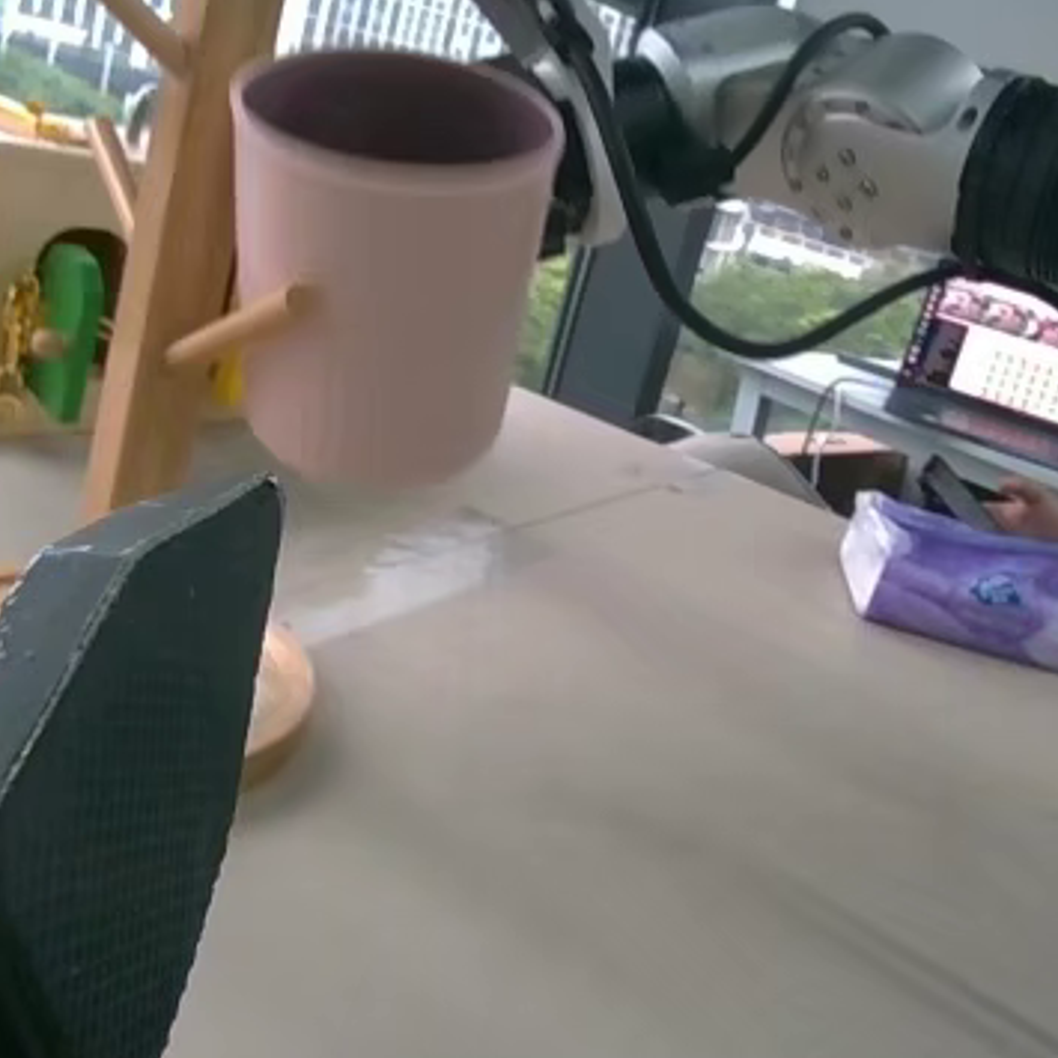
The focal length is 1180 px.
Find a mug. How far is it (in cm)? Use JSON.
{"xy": [379, 257], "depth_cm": 26.5}
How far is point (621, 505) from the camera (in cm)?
65.9
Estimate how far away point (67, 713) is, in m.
0.063
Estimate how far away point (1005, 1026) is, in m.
0.304
